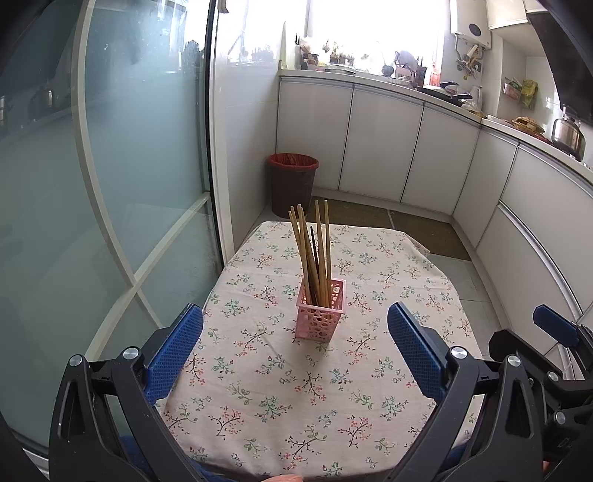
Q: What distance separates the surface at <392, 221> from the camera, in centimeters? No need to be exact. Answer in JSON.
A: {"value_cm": 127}
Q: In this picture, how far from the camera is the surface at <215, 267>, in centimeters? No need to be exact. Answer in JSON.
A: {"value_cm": 55}
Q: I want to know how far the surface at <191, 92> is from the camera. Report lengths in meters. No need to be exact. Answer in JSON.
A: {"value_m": 0.29}
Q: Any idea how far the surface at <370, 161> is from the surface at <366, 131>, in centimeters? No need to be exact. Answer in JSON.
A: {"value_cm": 18}
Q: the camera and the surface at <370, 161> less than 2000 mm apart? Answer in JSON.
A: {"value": true}
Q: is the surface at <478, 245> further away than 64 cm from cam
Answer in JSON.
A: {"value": true}
